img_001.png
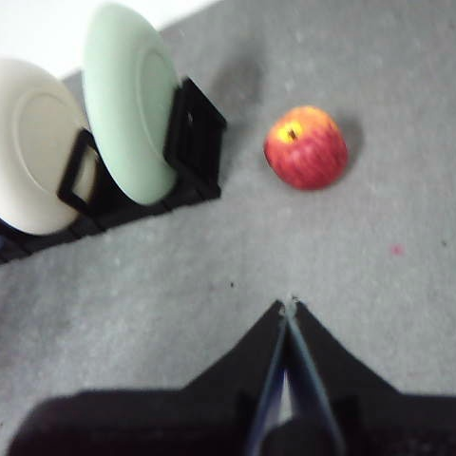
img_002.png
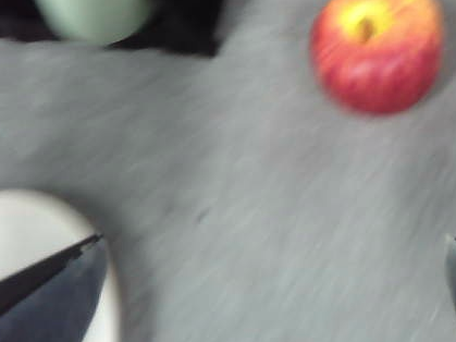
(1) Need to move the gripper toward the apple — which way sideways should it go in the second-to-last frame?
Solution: right
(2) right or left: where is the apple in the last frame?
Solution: right
